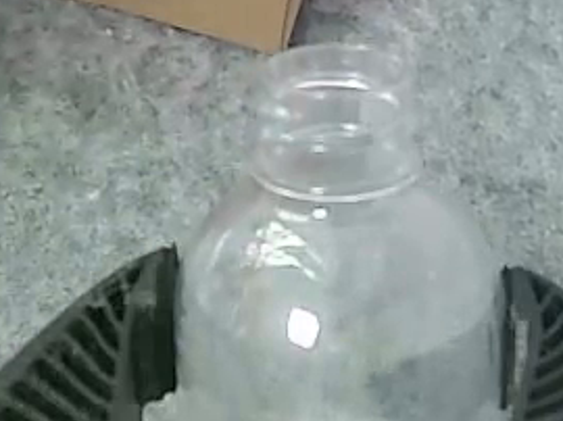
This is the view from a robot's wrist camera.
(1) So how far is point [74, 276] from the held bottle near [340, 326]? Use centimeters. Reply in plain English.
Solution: Around 11.0 cm, point to point.
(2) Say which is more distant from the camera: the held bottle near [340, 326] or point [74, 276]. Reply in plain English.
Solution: Point [74, 276] is the more distant one.
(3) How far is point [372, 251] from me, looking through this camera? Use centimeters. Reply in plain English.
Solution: I'd say 14.3 cm.
